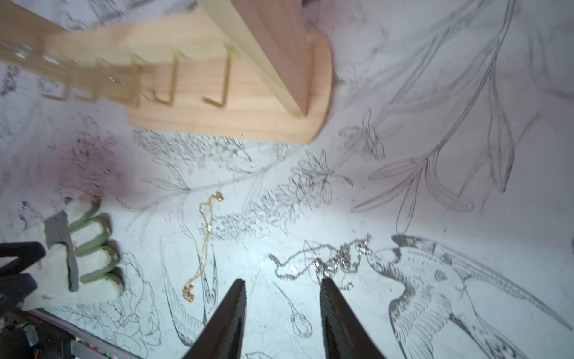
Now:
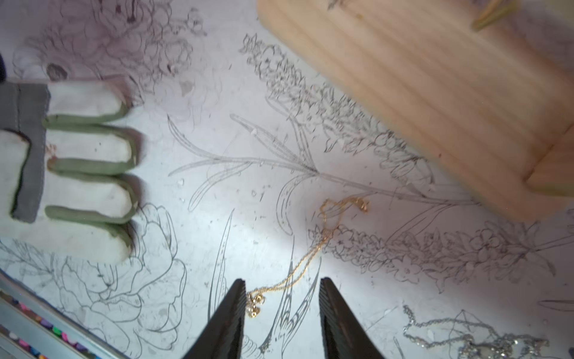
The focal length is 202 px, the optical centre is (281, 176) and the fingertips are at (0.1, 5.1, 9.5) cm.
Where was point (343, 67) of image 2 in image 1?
[179, 122]
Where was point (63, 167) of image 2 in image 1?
[80, 251]
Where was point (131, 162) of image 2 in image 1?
[106, 232]
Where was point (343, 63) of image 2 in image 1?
[178, 120]
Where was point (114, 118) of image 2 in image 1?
[94, 212]
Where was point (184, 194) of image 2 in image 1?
[135, 238]
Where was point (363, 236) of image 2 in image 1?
[227, 217]
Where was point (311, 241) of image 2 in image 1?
[203, 235]
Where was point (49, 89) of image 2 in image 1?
[65, 211]
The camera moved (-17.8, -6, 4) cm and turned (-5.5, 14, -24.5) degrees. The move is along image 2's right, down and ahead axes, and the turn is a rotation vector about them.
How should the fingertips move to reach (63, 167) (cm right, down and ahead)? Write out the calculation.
Match in image 1: (80, 251)
Lens distortion: small
Corrected for the turn = (80, 251) rotated by (5.5, -14, 24.5) degrees = (-65, 120)
Parallax in x = -65 - 63 = -128 px
Pixels from centre = -65 - 281 = -346 px
Depth = (focal length * move right - pixels from centre * move ahead) / parallax = (202 * (-17.8) - (-346) * 4) / (-128) = (-3595.6 - (-1384)) / (-128) = -2211.6 / (-128) = 17.3 cm
Right of the camera = (x - centre x) * depth / focal length = (63 - 281) * 17.3 / 202 = -18.7 cm
Down from the camera = (y - centre y) * depth / focal length = (167 - 176) * 17.3 / 202 = -0.8 cm
From the fingertips = (right, down, depth) - fingertips = (-18.7, -0.8, 17.3) - (0.1, 5.1, 9.5) = (-18.8, -5.9, 7.8) cm
Between the fingers? no
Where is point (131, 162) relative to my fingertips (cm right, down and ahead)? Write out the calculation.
Match in image 1: (106, 232)
Lens distortion: small
Corrected for the turn = (106, 232) rotated by (5.5, -14, 24.5) degrees = (-11, 113)
Parallax in x = -11 - 131 = -142 px
Pixels from centre = -11 - 281 = -292 px
Depth = (focal length * move right - pixels from centre * move ahead) / parallax = (202 * (-17.8) - (-292) * 4) / (-142) = (-3595.6 - (-1168)) / (-142) = -2427.6 / (-142) = 17.1 cm
Right of the camera = (x - centre x) * depth / focal length = (131 - 281) * 17.1 / 202 = -12.7 cm
Down from the camera = (y - centre y) * depth / focal length = (162 - 176) * 17.1 / 202 = -1.2 cm
From the fingertips = (right, down, depth) - fingertips = (-12.7, -1.2, 17.1) - (0.1, 5.1, 9.5) = (-12.8, -6.3, 7.6) cm
Between the fingers? no
